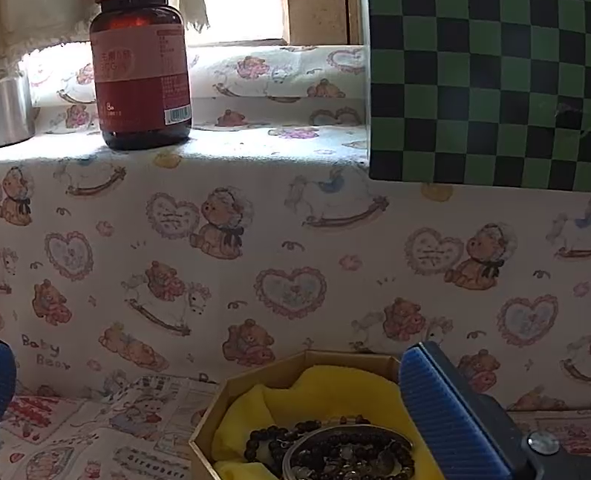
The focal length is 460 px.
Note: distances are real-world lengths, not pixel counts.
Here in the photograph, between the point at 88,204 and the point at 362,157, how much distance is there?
0.485 feet

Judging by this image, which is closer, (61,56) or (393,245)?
(393,245)

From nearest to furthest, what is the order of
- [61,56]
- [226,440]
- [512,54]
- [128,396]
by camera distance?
[512,54]
[226,440]
[128,396]
[61,56]

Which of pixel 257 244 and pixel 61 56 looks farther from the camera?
pixel 61 56

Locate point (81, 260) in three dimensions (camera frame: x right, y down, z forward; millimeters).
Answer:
(-124, 13, 245)

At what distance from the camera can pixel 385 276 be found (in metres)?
0.225

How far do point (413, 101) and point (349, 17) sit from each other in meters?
0.197

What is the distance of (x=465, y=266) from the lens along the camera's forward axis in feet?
0.708

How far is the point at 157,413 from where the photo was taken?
243 mm

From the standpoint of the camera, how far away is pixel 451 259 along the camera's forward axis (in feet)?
0.707

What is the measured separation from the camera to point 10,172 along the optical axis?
0.234m

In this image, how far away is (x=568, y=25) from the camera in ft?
0.470

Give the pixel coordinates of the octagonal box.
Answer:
(318, 465)

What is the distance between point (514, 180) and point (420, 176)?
4.1 cm

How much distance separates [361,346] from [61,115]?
0.284m

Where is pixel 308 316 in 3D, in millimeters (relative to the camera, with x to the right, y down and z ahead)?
(8, 41, 240)

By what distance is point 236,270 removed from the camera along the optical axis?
233 mm

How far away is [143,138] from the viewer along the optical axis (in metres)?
0.237
